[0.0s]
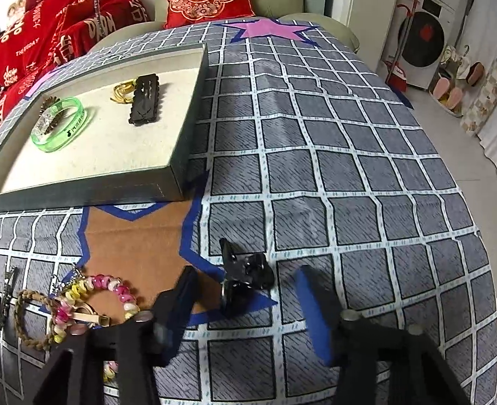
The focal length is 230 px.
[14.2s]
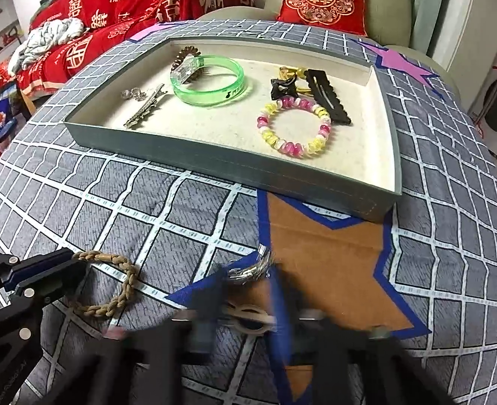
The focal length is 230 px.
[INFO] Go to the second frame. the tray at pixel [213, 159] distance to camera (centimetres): 14.3
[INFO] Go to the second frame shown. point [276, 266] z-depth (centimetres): 12.6
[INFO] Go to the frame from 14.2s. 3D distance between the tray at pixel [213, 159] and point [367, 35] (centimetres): 103.6
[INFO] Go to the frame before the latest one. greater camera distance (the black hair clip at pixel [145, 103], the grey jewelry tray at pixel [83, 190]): black hair clip
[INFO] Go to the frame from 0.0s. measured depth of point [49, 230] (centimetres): 13.5
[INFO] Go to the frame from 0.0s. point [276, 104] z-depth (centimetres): 20.7
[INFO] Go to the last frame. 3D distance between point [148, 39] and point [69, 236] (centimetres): 45.7
